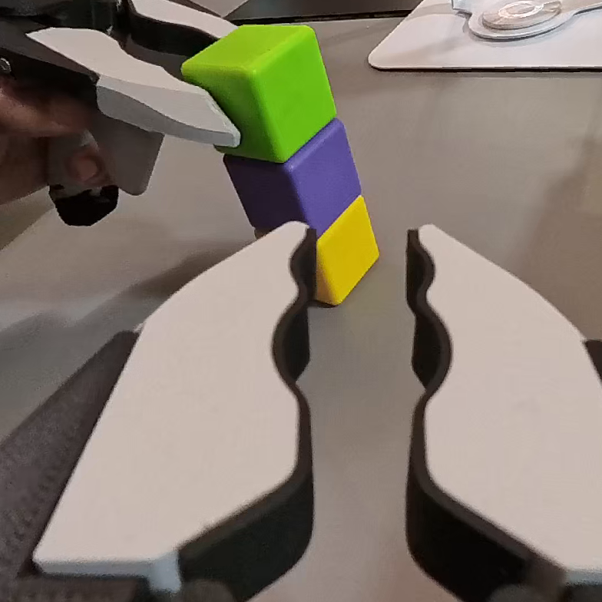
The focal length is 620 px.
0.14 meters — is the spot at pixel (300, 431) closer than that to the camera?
yes
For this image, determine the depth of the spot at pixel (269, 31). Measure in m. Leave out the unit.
0.250
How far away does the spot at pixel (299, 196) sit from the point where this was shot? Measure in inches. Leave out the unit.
10.3
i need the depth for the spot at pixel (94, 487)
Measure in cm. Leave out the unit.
7.6
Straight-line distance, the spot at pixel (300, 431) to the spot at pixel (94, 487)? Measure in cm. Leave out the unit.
2.5
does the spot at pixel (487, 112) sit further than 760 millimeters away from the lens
no
